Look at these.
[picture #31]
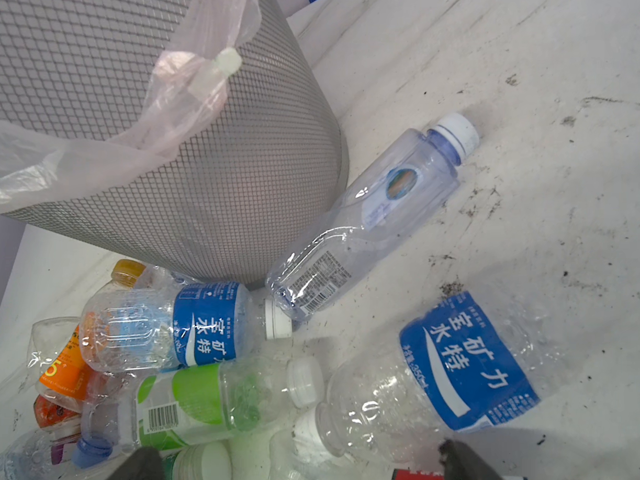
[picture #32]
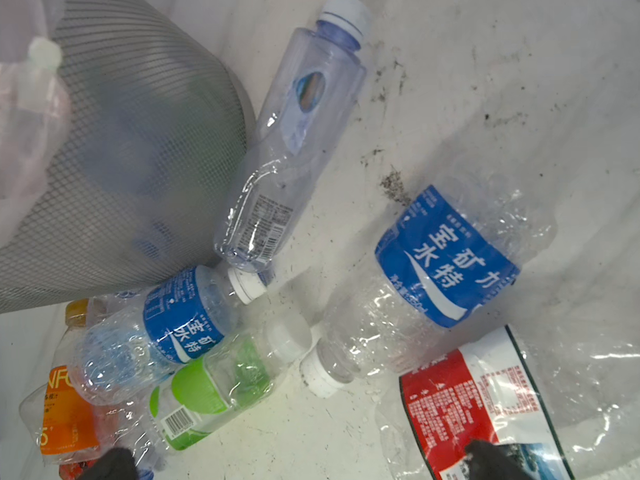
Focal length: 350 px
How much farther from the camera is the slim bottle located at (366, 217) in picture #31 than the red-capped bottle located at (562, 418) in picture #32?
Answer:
84 mm
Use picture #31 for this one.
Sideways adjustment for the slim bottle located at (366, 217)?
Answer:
right 53 mm
